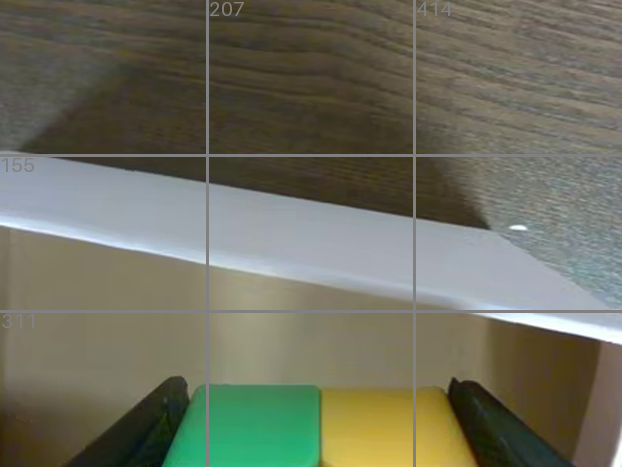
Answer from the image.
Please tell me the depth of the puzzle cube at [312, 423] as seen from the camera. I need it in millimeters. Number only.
78
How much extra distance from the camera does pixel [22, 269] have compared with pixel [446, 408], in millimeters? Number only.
115
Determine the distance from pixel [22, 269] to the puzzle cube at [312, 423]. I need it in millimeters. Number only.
170
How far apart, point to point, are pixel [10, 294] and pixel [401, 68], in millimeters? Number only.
180
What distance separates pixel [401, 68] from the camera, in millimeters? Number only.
169
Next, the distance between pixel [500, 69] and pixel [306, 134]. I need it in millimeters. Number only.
72
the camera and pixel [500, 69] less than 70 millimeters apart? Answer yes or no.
no
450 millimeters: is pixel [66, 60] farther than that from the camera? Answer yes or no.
no
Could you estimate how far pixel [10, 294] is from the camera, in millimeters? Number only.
201
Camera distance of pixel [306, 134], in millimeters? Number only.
177
